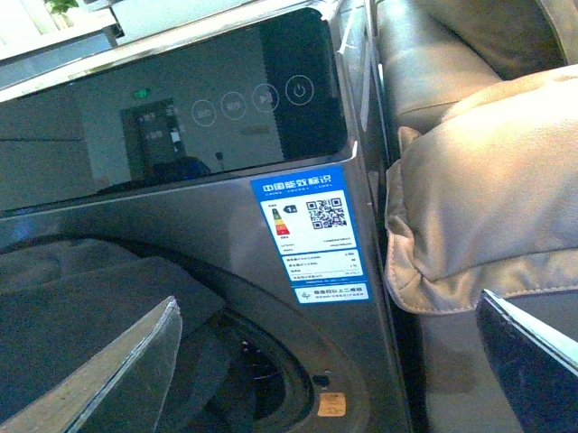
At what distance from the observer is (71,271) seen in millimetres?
295

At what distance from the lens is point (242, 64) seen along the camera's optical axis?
232 millimetres

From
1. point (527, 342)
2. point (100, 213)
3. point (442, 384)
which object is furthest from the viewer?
point (442, 384)

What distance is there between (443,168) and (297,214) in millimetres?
133

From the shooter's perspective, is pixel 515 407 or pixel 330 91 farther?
pixel 330 91

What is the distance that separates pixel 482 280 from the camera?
10.75 inches

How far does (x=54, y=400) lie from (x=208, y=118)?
0.717 ft

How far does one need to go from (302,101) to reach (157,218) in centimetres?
16.0

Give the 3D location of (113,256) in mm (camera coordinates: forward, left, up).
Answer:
(313, 154, -31)

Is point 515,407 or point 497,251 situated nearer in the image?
point 515,407

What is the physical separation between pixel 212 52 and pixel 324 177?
0.361 feet

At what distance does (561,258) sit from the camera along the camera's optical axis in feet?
0.857

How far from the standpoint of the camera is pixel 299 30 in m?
0.214

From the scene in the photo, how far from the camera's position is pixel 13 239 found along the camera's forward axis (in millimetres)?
367

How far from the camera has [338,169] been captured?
242 millimetres

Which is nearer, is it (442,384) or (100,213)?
(100,213)

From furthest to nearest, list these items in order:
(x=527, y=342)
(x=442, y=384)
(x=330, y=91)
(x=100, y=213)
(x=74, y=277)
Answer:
1. (x=442, y=384)
2. (x=100, y=213)
3. (x=74, y=277)
4. (x=330, y=91)
5. (x=527, y=342)

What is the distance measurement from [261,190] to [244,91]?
70mm

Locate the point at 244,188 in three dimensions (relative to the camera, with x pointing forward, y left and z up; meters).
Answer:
(0.267, 0.033, 0.024)

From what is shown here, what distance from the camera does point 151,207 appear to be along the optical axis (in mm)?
300

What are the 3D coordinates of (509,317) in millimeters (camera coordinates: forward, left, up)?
(85, -53, -23)

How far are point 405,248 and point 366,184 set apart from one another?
6.1 cm

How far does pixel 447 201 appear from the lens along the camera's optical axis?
282 millimetres
